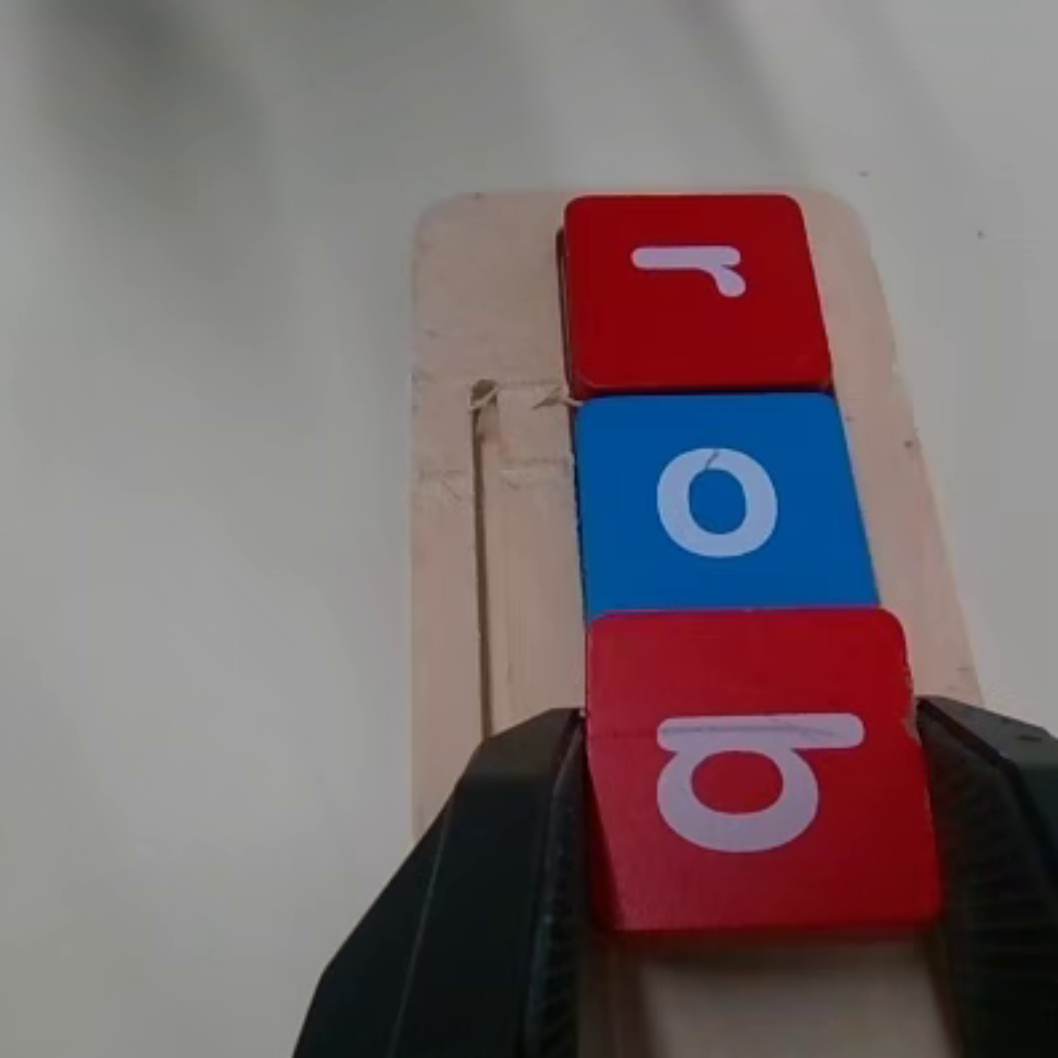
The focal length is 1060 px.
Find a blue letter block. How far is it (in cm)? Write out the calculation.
Position in the image: (720, 500)
Edges: (581, 510), (856, 494)
Size in pixels = sqrt((856 - 581)**2 + (510 - 494)**2) = 275 px
True size ~ 3.0 cm
Depth = focal length * true size / size in pixels = 1060 * 3.0 / 275 = 11.6 cm
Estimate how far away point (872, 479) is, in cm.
13.5
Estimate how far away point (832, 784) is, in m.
0.09
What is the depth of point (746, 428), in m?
0.12
